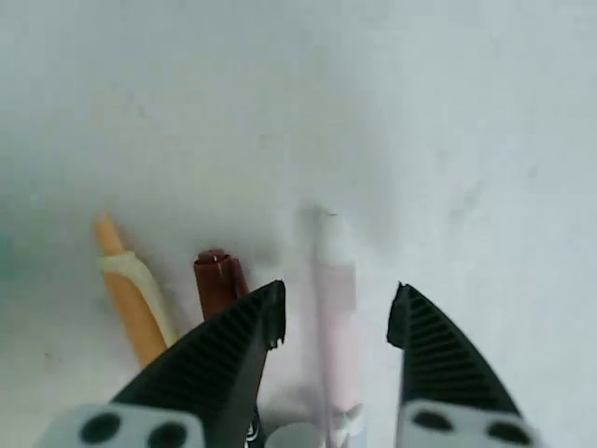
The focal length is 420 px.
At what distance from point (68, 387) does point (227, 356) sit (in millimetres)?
87

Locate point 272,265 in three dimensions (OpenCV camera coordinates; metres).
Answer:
(-0.013, 0.015, 0.152)

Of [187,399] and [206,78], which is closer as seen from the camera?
[187,399]

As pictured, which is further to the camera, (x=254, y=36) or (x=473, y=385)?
(x=254, y=36)

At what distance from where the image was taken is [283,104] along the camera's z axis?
142mm

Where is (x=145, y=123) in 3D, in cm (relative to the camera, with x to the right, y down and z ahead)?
(-5.3, -3.3, 13.7)

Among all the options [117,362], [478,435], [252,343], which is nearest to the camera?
[478,435]

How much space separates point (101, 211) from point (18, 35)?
0.188 feet

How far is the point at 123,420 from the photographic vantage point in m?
0.073

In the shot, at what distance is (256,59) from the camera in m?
0.138

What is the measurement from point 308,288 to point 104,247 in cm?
7.1

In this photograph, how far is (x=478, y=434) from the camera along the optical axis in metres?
0.075

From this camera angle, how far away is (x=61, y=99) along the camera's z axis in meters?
0.131

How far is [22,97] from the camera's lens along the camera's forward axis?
0.128 meters

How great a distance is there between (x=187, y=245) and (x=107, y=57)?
65 millimetres

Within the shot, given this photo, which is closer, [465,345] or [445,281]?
[465,345]

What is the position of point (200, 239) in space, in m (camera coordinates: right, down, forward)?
(-0.037, 0.005, 0.146)

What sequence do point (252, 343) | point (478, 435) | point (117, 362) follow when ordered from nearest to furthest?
point (478, 435) < point (252, 343) < point (117, 362)

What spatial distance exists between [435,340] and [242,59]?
0.340ft

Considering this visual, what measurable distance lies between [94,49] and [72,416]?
0.352 ft

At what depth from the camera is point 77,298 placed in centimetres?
14.4

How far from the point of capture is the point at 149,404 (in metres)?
0.083

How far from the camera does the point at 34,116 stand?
0.130 meters
